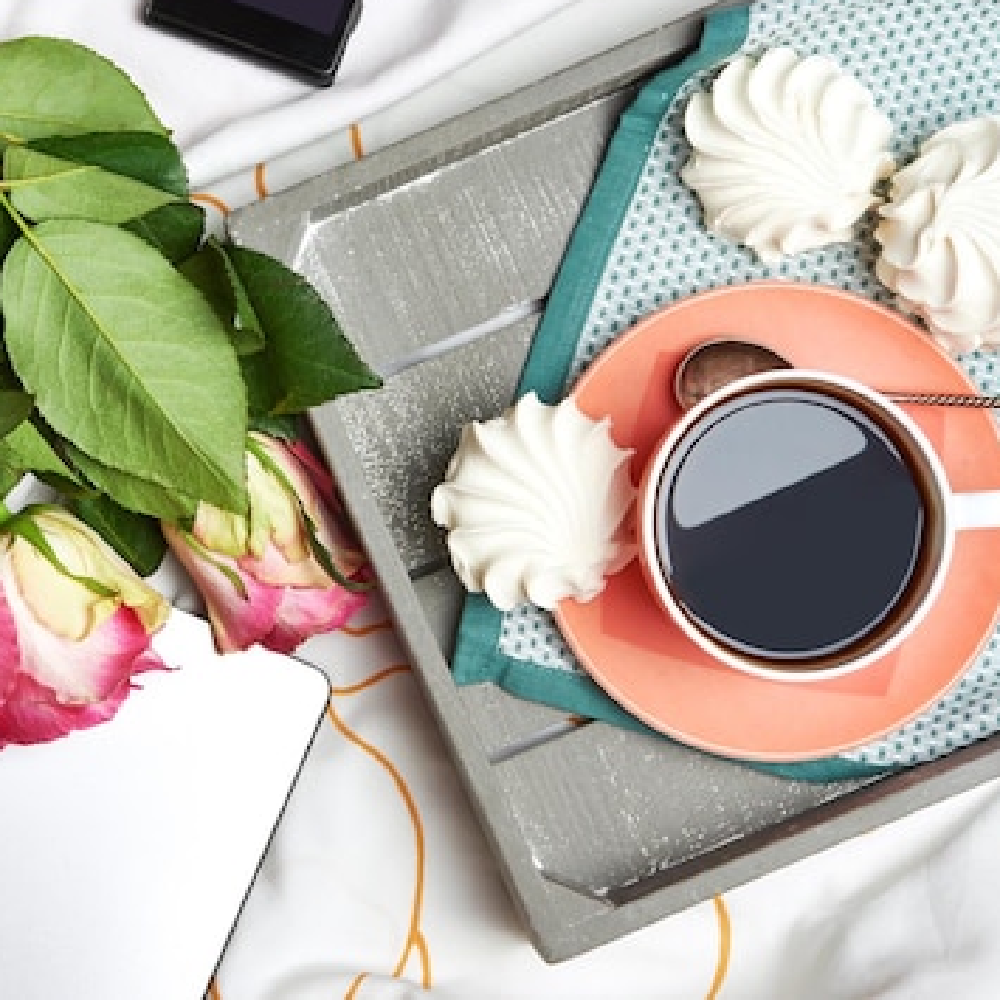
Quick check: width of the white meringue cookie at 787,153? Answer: about 6.1 cm
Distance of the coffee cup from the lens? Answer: about 85.2 cm
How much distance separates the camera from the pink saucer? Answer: about 88.2 cm
